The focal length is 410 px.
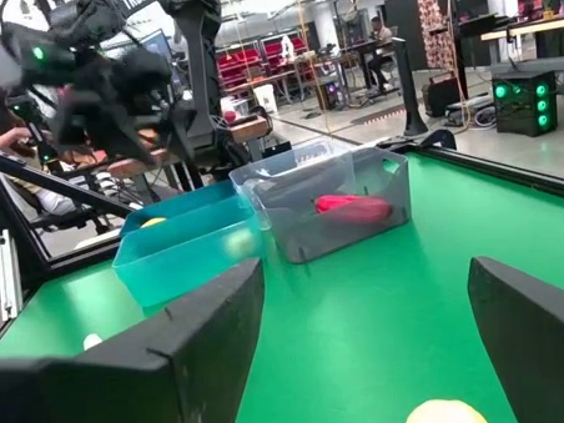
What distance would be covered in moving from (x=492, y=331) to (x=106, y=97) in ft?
1.681

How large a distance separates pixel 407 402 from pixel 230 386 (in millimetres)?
258

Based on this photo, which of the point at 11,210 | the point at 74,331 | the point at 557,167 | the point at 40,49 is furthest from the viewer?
the point at 557,167

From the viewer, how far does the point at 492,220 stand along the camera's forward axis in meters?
0.491

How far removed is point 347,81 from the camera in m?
4.564

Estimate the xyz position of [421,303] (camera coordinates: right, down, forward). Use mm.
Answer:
(139, 92, 391)

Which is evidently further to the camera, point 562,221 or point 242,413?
point 562,221

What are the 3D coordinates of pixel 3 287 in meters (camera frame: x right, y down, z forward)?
(-0.447, 0.123, 0.704)

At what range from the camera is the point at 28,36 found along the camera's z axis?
1.598 feet

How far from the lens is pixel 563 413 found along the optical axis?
65 mm

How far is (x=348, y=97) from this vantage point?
4.532 metres

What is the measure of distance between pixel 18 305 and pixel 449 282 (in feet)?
2.177

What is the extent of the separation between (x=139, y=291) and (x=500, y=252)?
45.0cm

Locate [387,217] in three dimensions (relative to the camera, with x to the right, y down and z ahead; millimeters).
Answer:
(145, 8, 544)

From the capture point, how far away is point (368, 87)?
4529mm

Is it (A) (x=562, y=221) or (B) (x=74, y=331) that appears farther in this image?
(B) (x=74, y=331)

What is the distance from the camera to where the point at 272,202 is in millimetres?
644

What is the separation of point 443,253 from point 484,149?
2.752 meters

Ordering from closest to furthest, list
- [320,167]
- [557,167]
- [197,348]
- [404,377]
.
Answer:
[197,348]
[404,377]
[320,167]
[557,167]

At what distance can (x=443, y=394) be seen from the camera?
28.9 cm

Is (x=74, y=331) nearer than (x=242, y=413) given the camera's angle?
No

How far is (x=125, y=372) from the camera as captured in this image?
0.172ft

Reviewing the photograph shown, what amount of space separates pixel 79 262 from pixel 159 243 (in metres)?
0.236
